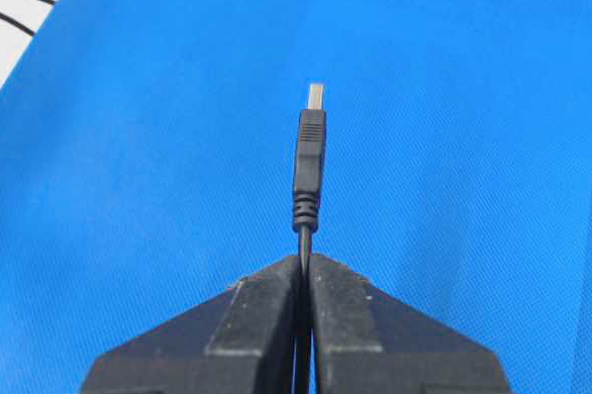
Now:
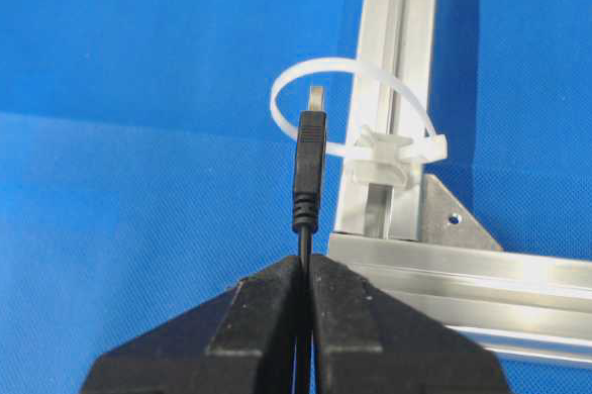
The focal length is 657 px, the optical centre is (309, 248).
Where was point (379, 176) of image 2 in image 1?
out of view
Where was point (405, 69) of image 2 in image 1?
out of view
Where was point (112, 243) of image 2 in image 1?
out of view
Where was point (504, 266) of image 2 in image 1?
out of view
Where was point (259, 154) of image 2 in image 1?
out of view
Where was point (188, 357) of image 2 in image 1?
on the gripper
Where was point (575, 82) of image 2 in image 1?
out of view
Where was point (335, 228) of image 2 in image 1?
out of view
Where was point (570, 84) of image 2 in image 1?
out of view
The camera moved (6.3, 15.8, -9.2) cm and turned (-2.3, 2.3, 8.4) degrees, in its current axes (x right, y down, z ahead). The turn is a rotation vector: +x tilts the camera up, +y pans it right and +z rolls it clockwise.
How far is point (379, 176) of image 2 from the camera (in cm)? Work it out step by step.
Match in image 1: out of view, so can't triangulate
Estimated depth ≈ 23.2 cm
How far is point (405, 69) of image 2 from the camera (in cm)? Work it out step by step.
Match in image 1: out of view, so can't triangulate
Estimated depth ≈ 25.4 cm
